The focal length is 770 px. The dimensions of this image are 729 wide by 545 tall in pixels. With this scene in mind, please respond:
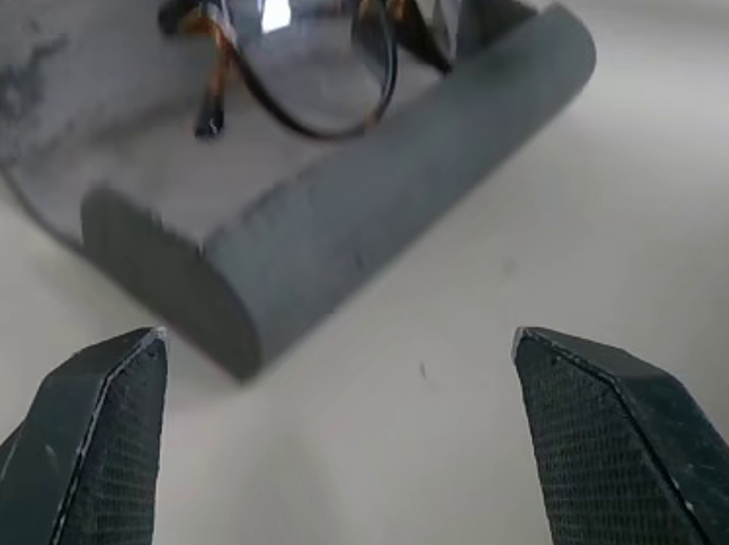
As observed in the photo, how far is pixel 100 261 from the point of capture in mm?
166

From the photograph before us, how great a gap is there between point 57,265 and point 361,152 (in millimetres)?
74

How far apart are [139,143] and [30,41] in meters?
0.04

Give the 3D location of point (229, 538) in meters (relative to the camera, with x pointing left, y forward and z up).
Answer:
(0.023, 0.131, -0.046)

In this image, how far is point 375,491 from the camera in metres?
0.14

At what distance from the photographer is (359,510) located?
0.14m

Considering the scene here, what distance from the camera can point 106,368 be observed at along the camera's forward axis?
0.259 feet

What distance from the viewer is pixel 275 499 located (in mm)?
138

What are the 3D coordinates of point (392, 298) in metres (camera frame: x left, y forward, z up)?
(-0.006, 0.180, -0.006)

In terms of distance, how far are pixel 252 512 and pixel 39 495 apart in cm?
7.8

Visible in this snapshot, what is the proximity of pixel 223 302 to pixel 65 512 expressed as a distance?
8.7cm

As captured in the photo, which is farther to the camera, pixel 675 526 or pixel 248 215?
pixel 248 215

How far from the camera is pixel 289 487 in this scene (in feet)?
0.46

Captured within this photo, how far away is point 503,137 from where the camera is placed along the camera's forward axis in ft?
0.69

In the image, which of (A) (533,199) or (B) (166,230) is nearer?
(B) (166,230)

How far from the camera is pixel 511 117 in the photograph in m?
0.21
